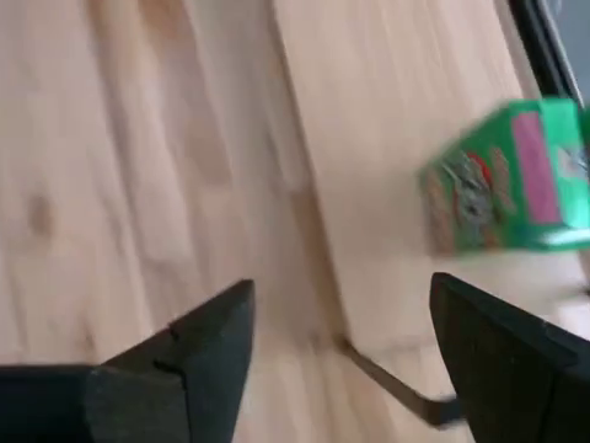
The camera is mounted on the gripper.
At what distance from the camera does point (317, 355) appear in centimetres? Number only.
Answer: 33
what is distance of the light board at (401, 185) to the camera
[centimetres] Number only.
Answer: 31
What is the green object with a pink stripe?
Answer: a small printed box or packet
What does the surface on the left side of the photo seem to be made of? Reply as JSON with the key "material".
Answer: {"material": "wood"}
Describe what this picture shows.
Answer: A blurry close-up shows two dark gripper fingers above a pale wooden surface, with a flat light-coloured board and a colourful packaged item on the right.
